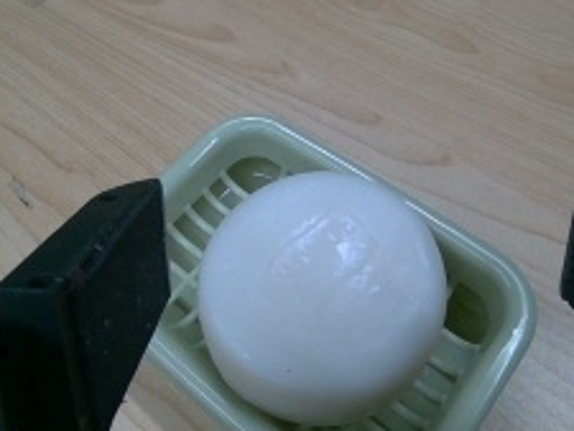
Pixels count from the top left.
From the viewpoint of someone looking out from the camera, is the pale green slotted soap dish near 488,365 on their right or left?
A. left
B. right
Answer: B
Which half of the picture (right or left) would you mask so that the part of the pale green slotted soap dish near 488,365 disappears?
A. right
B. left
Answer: A
